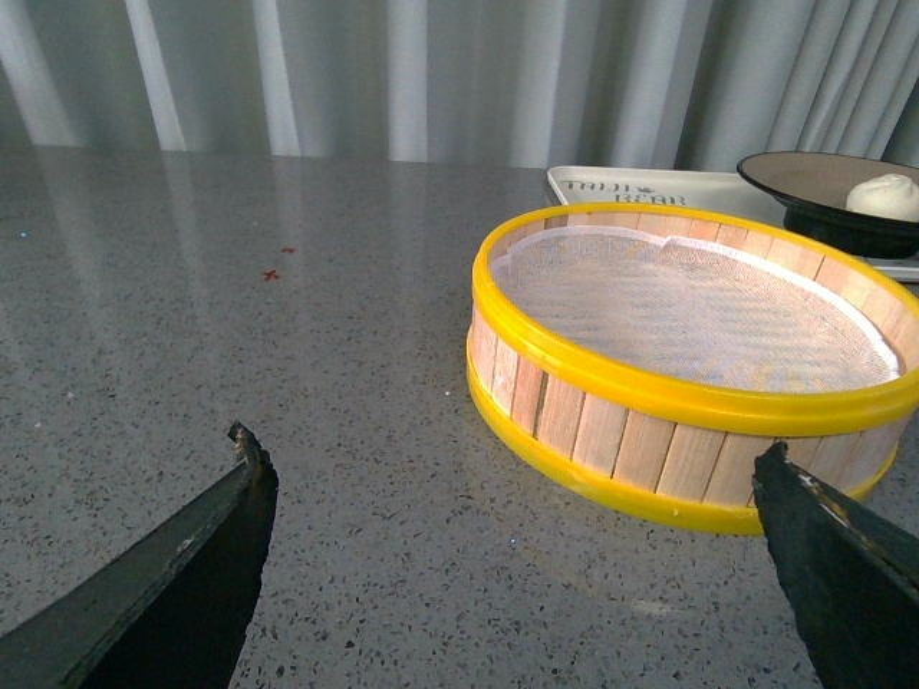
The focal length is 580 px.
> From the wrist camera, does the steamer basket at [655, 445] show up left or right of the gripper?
Right.
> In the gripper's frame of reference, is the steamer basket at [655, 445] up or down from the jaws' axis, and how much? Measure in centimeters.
Down 7.1 centimeters.
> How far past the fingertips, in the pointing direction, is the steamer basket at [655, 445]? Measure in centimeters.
9.5 centimeters.
